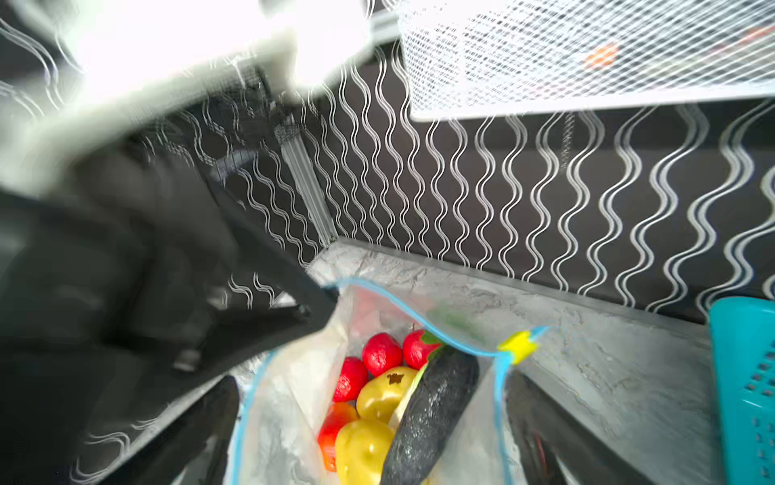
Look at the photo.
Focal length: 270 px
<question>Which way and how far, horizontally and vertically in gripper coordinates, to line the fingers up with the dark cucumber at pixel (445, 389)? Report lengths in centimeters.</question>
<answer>right 6.1, down 11.9</answer>
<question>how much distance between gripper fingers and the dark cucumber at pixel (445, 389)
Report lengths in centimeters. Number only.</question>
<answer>15.7</answer>
